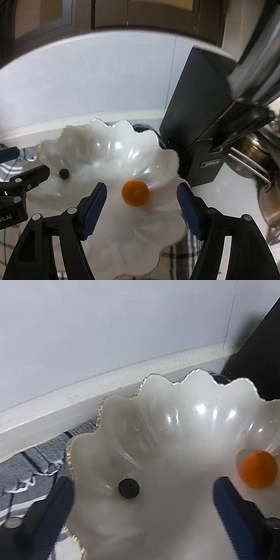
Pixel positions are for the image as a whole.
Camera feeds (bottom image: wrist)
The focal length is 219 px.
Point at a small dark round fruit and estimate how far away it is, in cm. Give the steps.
Pixel: (129, 487)
Opposite edges: (117, 488), (139, 488)
Size in the image = 139 - 117 = 22 px
Physical size ≈ 2.3 cm
Distance = focal length × physical size / size in the image = 219 × 2.3 / 22 = 22.9 cm
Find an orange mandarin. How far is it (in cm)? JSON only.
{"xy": [258, 469], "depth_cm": 21.2}
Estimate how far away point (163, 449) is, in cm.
26.1
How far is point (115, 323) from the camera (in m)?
0.232
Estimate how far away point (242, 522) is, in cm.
7.4
